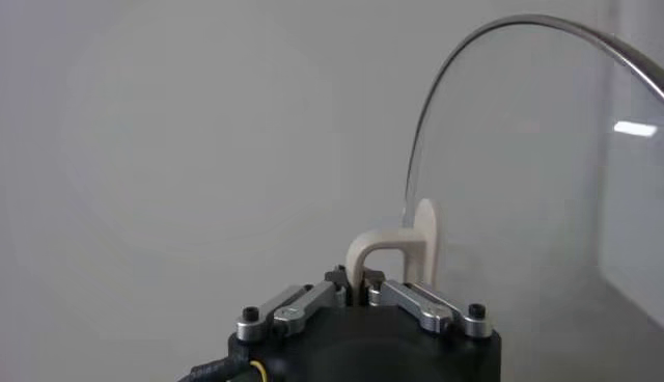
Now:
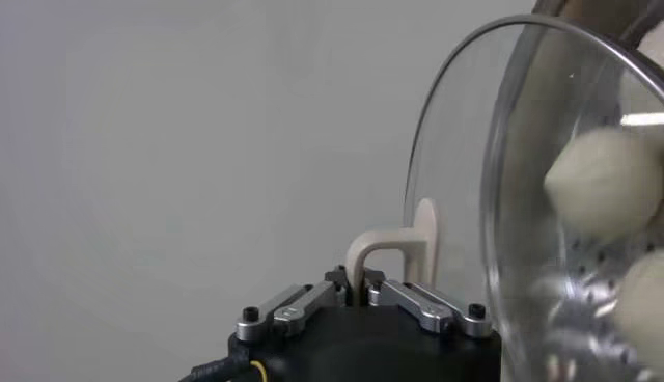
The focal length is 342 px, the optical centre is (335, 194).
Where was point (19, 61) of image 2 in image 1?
out of view
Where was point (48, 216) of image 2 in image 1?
[38, 61]
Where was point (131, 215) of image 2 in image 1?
[112, 40]
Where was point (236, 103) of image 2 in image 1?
out of view
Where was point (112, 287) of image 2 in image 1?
[115, 123]
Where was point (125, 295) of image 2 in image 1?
[128, 130]
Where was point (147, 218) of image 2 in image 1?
[128, 40]
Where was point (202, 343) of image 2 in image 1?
[210, 164]
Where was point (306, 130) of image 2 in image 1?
out of view
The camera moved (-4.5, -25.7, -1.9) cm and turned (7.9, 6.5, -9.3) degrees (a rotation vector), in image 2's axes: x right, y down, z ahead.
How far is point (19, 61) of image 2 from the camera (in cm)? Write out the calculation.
Match in image 1: out of view, so can't triangulate
Depth by eye ≈ 49.7 cm
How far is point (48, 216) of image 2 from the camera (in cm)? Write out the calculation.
Match in image 1: (38, 61)
Lens distortion: small
Without the rotation = (38, 61) rotated by (-7.9, -6.5, 9.3) degrees = (6, 51)
Parallax in y = 51 - 216 = -165 px
Pixels from centre = 51 - 194 = -143 px
Depth = (focal length × move down - pixels from centre × move ahead) / parallax = (342 × (-25.7) - (-143) × (-1.9)) / (-165) = (-8789.4 - 271.7) / (-165) = -9061.1 / (-165) = 54.9 cm
